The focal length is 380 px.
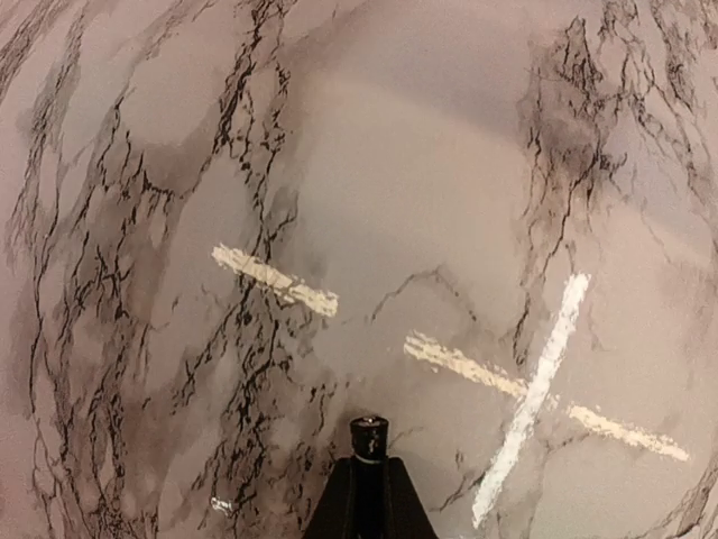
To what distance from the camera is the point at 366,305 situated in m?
0.10

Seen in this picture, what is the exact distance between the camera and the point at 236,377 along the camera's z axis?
10.0cm

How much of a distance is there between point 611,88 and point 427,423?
13.3 cm

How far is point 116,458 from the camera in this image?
9.8 centimetres

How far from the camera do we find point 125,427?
9.9 centimetres

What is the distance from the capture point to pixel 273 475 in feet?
0.32

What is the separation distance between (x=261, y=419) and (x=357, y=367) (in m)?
0.03

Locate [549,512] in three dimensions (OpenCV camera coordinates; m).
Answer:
(0.058, 0.074, 0.094)

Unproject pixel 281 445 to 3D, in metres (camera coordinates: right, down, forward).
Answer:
(-0.024, 0.047, 0.098)

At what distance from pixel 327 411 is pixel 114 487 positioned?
8.3 cm

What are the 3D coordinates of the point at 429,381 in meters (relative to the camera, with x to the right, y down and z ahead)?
(0.017, 0.028, 0.099)

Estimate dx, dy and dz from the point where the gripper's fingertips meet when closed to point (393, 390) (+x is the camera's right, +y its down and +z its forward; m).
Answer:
(0.006, -0.023, 0.006)

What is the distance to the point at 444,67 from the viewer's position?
108 millimetres

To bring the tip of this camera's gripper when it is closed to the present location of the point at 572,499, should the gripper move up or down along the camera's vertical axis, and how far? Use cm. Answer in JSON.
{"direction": "down", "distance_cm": 1.7}

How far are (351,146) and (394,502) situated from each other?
9.3 centimetres

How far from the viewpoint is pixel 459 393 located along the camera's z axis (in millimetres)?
99

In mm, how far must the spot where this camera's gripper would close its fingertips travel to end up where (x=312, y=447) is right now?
18

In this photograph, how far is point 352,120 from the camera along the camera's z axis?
0.350 feet

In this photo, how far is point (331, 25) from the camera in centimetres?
11.1

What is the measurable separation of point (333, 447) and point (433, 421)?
0.093 ft

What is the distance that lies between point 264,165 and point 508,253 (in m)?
0.07

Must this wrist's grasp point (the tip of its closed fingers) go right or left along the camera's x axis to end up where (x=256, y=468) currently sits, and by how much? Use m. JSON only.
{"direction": "left", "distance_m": 0.033}
